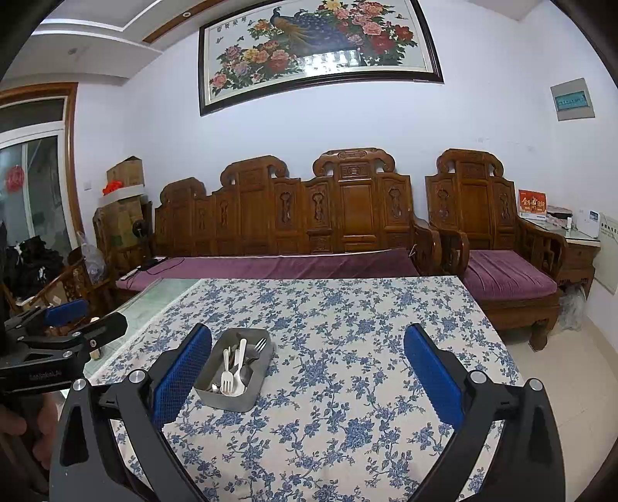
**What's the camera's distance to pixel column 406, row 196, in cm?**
135.0 cm.

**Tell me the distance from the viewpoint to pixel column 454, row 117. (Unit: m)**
1.138 m.

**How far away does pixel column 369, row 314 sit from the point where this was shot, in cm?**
64.3 cm.

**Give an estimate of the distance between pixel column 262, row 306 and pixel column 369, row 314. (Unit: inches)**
13.2 in.

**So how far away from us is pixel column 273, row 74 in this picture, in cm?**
130.4 cm.

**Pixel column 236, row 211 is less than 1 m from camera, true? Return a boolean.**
False

